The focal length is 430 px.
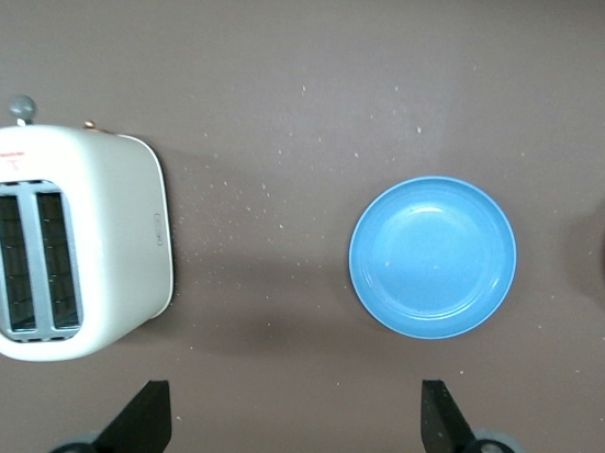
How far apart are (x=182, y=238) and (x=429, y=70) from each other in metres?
0.368

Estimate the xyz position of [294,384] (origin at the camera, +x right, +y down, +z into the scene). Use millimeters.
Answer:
(-10, 208, 559)

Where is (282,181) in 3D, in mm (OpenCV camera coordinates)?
(-24, -56, 531)

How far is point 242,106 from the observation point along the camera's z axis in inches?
20.68

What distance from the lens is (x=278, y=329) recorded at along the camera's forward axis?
0.553 meters

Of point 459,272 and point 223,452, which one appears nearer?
point 459,272

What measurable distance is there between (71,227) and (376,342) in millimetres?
369

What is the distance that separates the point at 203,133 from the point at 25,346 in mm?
294

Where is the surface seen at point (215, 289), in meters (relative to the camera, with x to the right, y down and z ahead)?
(-0.111, 0.081, 0.555)

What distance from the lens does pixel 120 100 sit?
0.538m

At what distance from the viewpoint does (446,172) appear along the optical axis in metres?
0.511

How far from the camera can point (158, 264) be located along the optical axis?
0.507m

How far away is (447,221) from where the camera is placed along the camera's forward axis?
50.8cm

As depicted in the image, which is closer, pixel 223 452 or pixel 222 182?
pixel 222 182

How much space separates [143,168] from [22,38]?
23.8 cm

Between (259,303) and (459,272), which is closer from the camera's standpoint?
(459,272)

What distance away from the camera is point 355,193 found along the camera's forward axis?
52.5 cm

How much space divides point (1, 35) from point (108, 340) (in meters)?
0.409

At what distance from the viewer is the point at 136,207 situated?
1.530 feet

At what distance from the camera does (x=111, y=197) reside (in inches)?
16.49

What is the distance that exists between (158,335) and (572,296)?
21.00 inches
